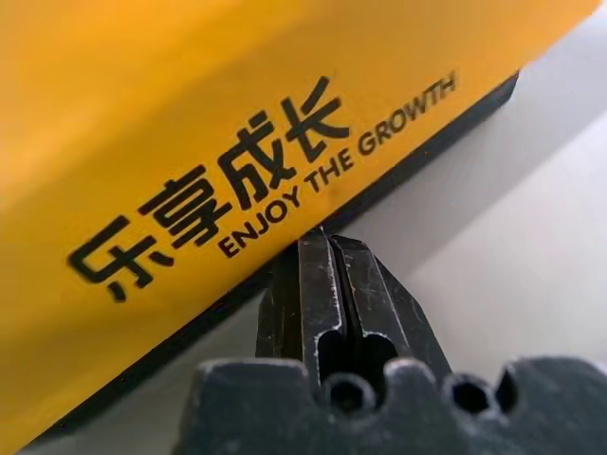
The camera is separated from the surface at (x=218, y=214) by 2.6 in.
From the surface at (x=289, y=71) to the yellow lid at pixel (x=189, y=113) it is 0.7 in.
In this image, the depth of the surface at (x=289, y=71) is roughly 2.4 in.
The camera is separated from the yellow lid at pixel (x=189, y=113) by 2.4 in.
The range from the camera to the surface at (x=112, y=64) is 2.3 in.
